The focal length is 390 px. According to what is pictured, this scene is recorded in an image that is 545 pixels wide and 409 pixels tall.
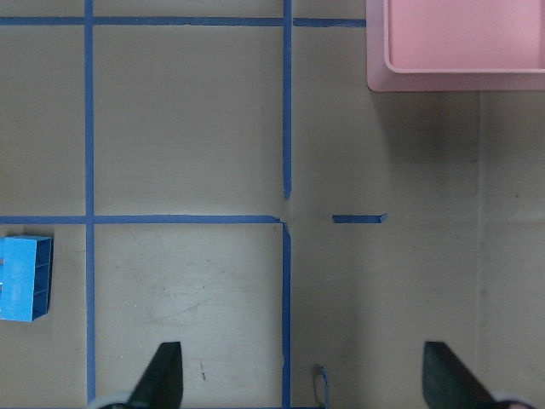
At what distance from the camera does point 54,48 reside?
1.559 feet

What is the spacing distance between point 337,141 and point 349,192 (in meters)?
0.063

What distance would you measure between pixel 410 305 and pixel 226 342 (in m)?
0.232

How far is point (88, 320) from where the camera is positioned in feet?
1.588

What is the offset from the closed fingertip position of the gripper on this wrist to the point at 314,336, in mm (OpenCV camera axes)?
(37, 103, 328)

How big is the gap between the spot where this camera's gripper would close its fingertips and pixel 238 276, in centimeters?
33.1

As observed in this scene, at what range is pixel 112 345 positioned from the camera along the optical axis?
1.592ft

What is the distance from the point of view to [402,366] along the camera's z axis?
490 millimetres

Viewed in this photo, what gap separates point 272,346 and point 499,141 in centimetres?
37.6

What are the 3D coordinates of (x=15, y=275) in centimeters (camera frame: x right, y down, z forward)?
(-29.7, 8.0, 45.2)

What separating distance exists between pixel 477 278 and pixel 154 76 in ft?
1.532

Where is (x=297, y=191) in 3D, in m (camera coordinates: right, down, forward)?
(0.028, -0.018, 0.484)

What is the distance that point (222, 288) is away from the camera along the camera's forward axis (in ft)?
1.592

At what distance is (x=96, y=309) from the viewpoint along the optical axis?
484mm

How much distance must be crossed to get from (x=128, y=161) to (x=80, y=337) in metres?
0.225

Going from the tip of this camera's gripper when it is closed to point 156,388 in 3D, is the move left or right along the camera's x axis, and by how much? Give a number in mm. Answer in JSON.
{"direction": "left", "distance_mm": 47}

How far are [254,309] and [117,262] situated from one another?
0.177m

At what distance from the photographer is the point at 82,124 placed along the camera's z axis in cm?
47.8

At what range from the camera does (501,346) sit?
491 millimetres

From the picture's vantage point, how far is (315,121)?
1.581ft

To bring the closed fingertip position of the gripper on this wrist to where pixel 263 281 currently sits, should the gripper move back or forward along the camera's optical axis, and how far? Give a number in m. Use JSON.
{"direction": "forward", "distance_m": 0.325}

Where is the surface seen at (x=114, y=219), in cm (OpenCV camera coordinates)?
(-19.5, 1.6, 48.2)
